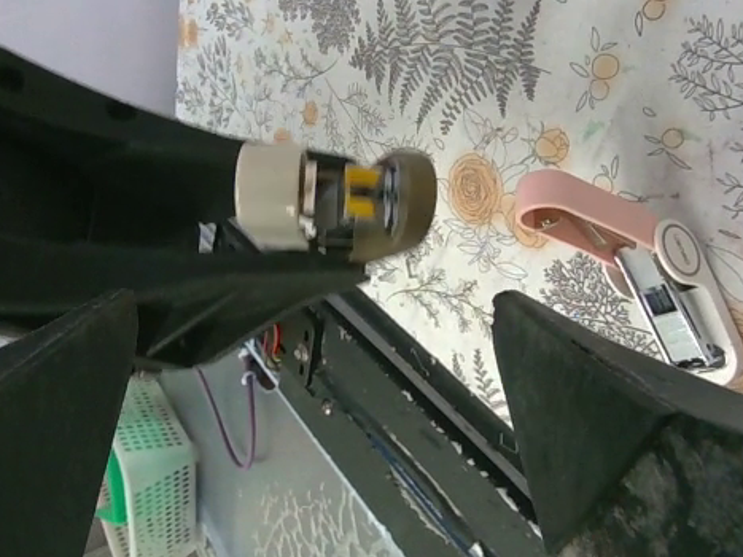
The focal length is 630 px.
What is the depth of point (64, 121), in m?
0.186
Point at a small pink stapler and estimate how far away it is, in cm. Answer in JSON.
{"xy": [653, 257], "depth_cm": 23.6}
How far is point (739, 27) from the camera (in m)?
0.221
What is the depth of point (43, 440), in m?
0.098
